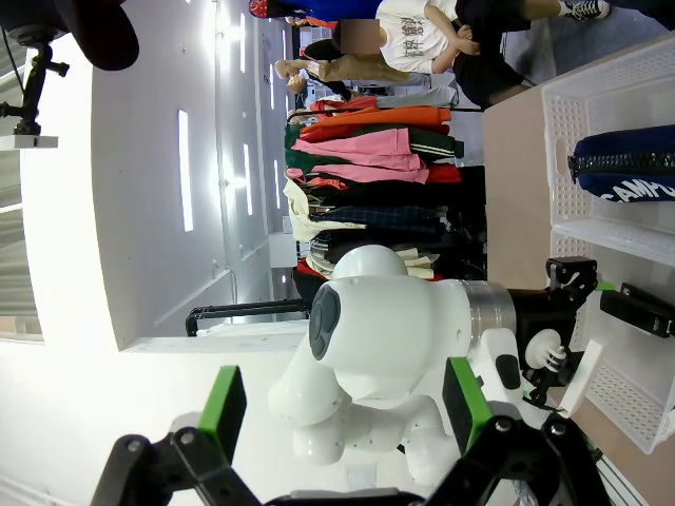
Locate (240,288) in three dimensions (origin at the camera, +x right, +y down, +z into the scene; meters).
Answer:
(-1.267, 0.346, 4.685)

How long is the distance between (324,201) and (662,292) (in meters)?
1.704

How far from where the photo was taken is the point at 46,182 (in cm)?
167.9

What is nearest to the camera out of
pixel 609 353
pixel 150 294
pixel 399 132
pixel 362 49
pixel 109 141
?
pixel 609 353

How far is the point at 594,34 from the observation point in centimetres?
118.5

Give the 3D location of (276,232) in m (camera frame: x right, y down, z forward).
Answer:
(-1.071, -0.467, 6.227)

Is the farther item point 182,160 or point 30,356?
point 182,160

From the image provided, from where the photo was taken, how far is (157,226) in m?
2.558

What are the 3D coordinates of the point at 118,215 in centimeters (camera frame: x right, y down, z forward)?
(-133.7, -27.1, 201.6)

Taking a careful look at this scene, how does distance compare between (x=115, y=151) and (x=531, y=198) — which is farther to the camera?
(x=115, y=151)

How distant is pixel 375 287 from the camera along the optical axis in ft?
1.035

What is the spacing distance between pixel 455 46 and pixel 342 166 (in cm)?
82.8

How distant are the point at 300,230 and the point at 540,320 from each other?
178.3 cm

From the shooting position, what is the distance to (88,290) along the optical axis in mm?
1811

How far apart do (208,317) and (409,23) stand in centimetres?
213.7

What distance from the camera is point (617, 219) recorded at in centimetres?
43.4

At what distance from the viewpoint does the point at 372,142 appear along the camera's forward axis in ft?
5.705

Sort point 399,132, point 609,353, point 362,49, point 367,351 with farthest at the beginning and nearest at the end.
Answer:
point 362,49
point 399,132
point 609,353
point 367,351

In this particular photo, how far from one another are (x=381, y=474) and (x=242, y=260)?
365.2cm

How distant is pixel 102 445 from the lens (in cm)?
202.9

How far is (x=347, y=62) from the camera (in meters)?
2.718

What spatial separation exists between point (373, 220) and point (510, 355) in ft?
5.171

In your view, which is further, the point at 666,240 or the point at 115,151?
the point at 115,151
